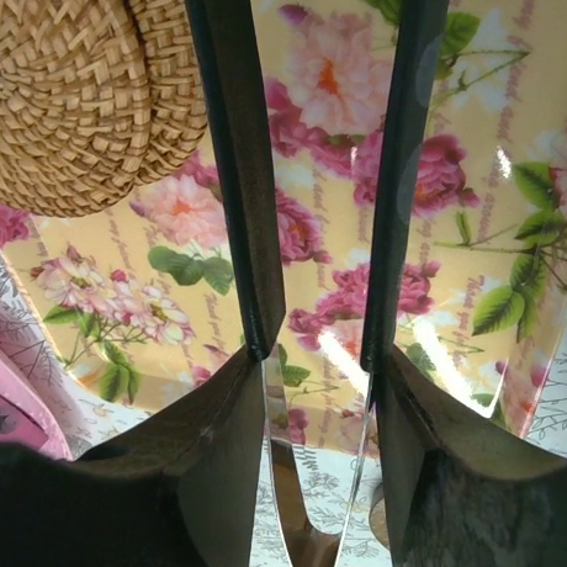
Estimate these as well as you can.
Aligning the TCP with the woven disc at x=26, y=79 requires a shift to the left.
Measured sideways from the fingers, the position of the floral tray at x=549, y=48 is 5.4 cm to the right.
The along-axis distance from the fingertips to the woven disc at x=26, y=79 works out to 6.2 cm.
